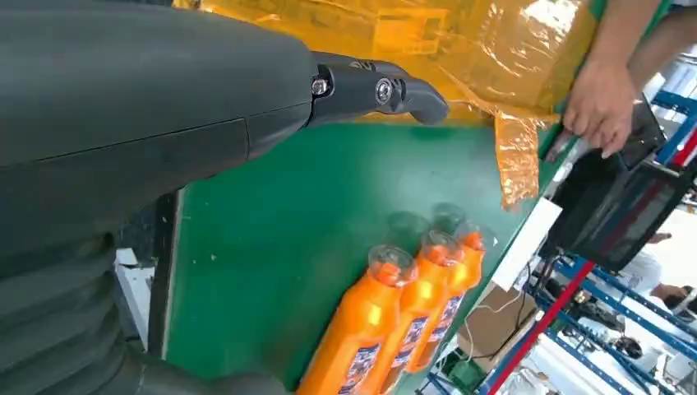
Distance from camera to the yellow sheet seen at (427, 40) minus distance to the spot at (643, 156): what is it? approx. -44.7 centimetres
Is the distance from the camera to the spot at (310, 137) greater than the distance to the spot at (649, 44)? no
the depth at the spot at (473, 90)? approx. 38.7 centimetres
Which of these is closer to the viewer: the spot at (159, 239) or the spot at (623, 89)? the spot at (159, 239)
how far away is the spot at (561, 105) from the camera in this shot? approx. 58.5 centimetres
